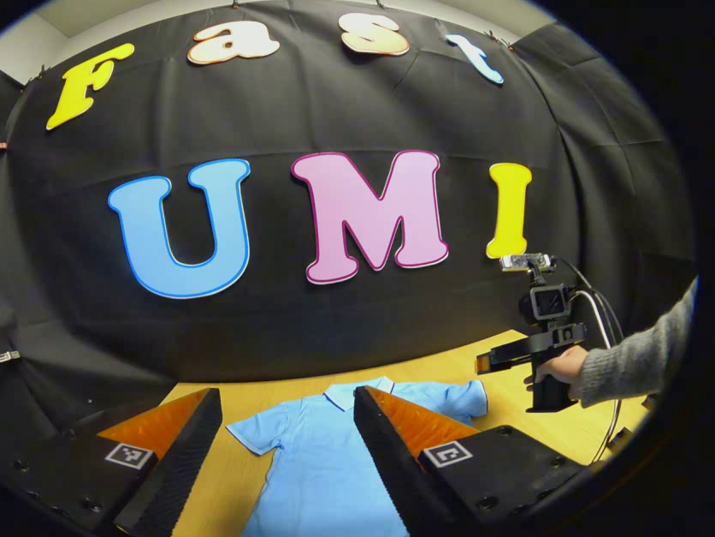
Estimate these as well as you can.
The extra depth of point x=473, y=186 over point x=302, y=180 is 0.111 metres.
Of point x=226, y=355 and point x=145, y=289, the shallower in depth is point x=145, y=289.
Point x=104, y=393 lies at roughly 0.454 metres from the camera.
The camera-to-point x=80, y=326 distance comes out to 0.423 metres.
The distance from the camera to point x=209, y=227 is 0.504 metres.
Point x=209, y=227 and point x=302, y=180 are 0.230 metres apart.
